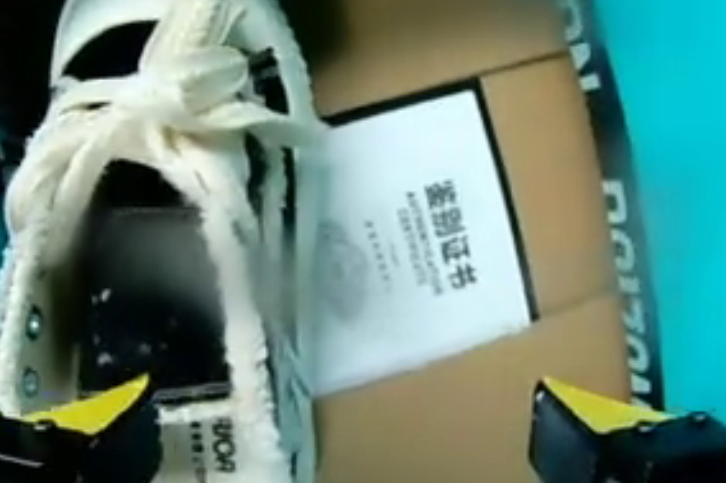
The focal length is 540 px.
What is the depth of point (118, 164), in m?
0.153
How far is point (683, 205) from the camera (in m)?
0.174
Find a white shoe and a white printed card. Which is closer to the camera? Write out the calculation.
White shoe: pixel (157, 287), depth ~ 15.5 cm
White printed card: pixel (412, 246), depth ~ 22.8 cm
Depths: 15.5 < 22.8
Closer: white shoe
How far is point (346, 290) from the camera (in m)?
0.228
